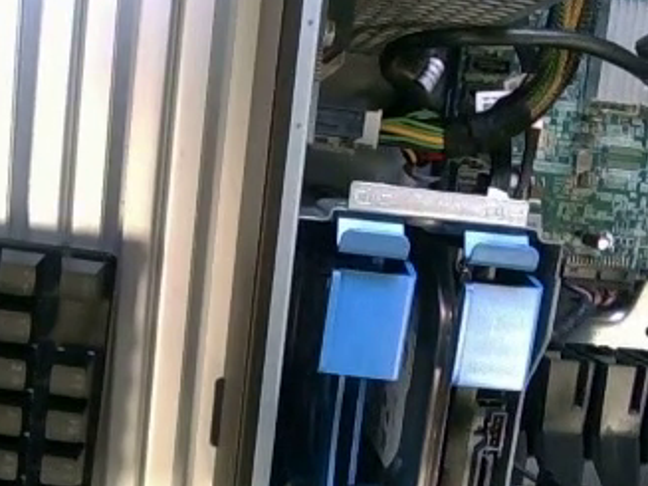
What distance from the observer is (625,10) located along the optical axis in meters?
0.320

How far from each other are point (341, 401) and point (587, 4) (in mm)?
141

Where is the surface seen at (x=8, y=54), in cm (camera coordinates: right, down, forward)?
(-13.0, -7.8, 31.5)

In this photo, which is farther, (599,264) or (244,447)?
(599,264)

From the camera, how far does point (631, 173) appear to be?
0.333 metres

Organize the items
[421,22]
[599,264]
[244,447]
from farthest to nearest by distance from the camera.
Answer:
[599,264] > [421,22] > [244,447]

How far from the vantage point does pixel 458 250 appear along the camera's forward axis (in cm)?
19.8

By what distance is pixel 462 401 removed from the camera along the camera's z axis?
7.79 inches

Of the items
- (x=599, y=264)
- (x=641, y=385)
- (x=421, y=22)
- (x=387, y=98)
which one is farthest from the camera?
(x=599, y=264)

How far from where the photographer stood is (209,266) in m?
0.333

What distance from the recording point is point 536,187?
0.328m

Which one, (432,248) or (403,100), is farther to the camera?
(403,100)

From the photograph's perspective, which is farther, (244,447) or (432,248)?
(432,248)

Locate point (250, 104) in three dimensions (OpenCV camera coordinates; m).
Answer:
(-0.031, -0.058, 0.327)

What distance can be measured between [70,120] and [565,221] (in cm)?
21.1

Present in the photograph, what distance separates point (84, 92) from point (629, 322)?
25.5 cm

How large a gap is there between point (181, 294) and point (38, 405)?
7.5cm

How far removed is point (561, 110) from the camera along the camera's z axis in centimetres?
32.5

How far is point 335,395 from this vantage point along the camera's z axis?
215mm

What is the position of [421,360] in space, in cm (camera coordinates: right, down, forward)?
(2.6, 3.1, 20.9)

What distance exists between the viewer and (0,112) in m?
0.317

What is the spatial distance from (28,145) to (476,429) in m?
0.221

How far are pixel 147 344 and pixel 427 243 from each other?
0.172 meters
